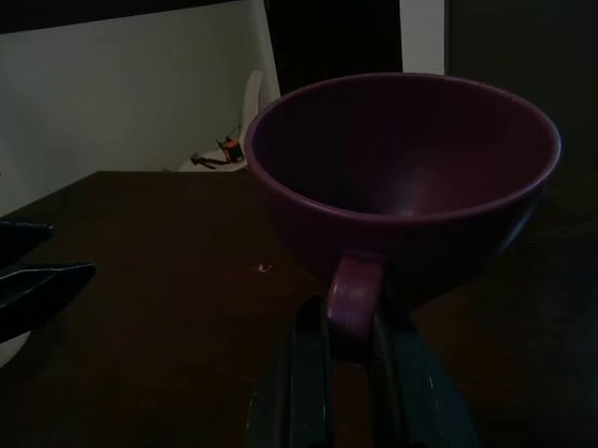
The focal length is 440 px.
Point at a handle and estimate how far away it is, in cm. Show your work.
Location: (358, 278)
Edges: (341, 358), (362, 253)
Apparent span = √((362 - 341)² + (358 - 253)²) = 107 px
Physical span ≈ 2.5 cm
Depth = focal length · physical span / apparent span = 440 · 2.5 / 107 = 10.3 cm
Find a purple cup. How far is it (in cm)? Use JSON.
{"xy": [401, 179], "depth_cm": 17.2}
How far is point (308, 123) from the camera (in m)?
0.16
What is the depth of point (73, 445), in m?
0.26
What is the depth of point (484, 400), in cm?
23.2
